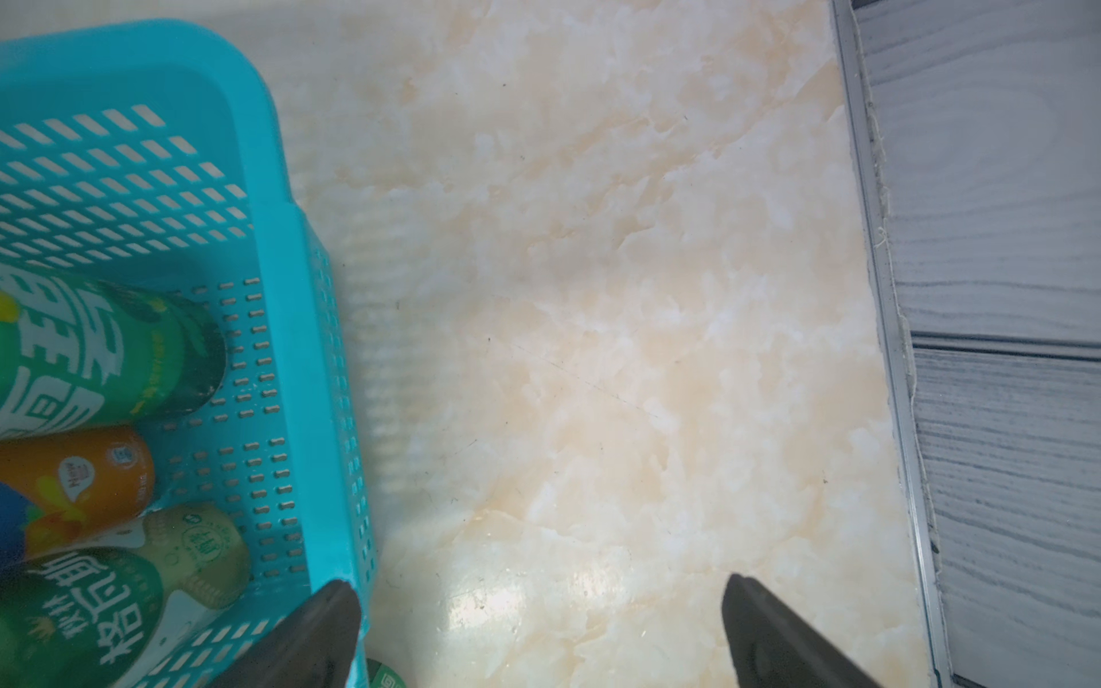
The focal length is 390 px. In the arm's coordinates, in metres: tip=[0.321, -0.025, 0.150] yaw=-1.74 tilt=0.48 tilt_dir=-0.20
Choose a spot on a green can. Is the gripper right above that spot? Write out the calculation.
Green can: pixel (112, 354)
Going straight down, the gripper lands at: (540, 457)
Gap right in the picture ~ -0.178 m
Gap up in the picture ~ 0.054 m
Picture right, in the arm's axes = (cos(yaw), sin(yaw)) = (cos(-1.74), sin(-1.74)) = (-0.168, -0.986)
Picture up, in the arm's axes = (-sin(yaw), cos(yaw)) = (0.986, -0.168)
Move = gap right * picture right + gap up * picture up = -0.178 * (-0.168, -0.986) + 0.054 * (0.986, -0.168) = (0.083, 0.166) m
Target = tip + move = (0.321, -0.025) + (0.083, 0.166) = (0.404, 0.141) m
Distance to move = sqrt(0.083**2 + 0.166**2) = 0.186 m
Lined up (within 0.02 m)? 0.186 >= 0.02, so no
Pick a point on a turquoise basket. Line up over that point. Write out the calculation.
Turquoise basket: pixel (147, 192)
Going straight down, the gripper lands at: (540, 457)
Gap right in the picture ~ -0.180 m
Gap up in the picture ~ 0.122 m
Picture right, in the arm's axes = (cos(yaw), sin(yaw)) = (cos(-1.74), sin(-1.74)) = (-0.168, -0.986)
Picture up, in the arm's axes = (-sin(yaw), cos(yaw)) = (0.986, -0.168)
Move = gap right * picture right + gap up * picture up = -0.180 * (-0.168, -0.986) + 0.122 * (0.986, -0.168) = (0.151, 0.157) m
Target = tip + move = (0.321, -0.025) + (0.151, 0.157) = (0.472, 0.132) m
Distance to move = sqrt(0.151**2 + 0.157**2) = 0.218 m
Lined up before moving (within 0.02 m)? 0.218 >= 0.02, so no
